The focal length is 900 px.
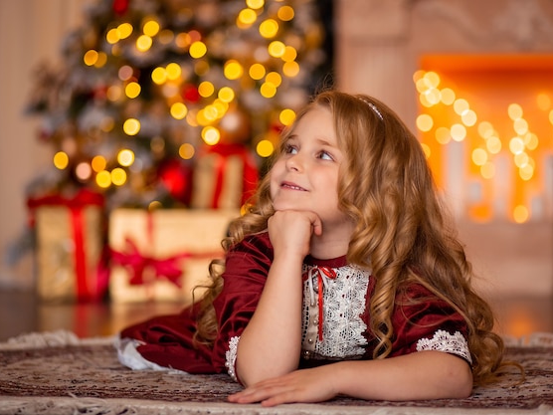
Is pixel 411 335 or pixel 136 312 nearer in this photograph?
pixel 411 335

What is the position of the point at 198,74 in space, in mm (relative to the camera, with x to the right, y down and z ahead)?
(-336, -573, 3849)

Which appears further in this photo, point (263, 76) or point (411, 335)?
point (263, 76)

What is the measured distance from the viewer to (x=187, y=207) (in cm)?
371

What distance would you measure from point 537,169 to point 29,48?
2680mm

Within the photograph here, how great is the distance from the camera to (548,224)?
3.90 meters

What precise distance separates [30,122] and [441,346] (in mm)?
3805

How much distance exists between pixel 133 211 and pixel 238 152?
0.49m

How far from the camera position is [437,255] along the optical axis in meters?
1.52

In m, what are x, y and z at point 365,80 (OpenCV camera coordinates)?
(0.39, -0.56, 3.95)

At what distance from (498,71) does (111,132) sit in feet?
6.25

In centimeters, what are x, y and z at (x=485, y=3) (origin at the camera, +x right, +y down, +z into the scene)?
(92, -90, 395)

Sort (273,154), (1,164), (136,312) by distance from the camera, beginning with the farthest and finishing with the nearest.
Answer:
(1,164)
(136,312)
(273,154)

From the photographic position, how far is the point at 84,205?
11.7 ft

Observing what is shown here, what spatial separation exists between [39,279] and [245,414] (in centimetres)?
251

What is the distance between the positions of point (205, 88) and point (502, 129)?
1496mm

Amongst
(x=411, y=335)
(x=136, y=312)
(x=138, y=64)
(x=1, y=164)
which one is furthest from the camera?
(x=1, y=164)

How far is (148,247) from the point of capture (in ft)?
11.6

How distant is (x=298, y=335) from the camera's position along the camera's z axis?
133cm

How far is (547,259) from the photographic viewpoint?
3.91 m

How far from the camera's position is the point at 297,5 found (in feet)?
13.1

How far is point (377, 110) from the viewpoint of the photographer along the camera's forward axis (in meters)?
1.53

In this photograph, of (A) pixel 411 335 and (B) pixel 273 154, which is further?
(B) pixel 273 154
